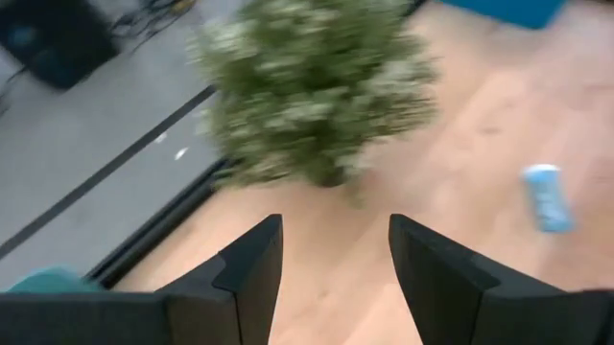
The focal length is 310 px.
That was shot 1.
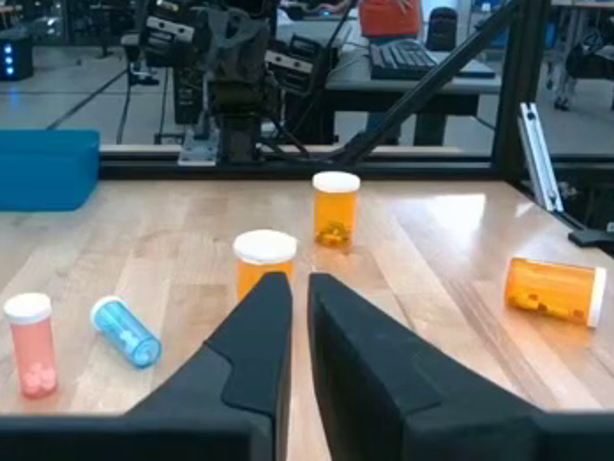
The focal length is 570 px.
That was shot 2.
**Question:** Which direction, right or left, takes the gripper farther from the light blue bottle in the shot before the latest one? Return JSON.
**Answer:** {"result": "left"}

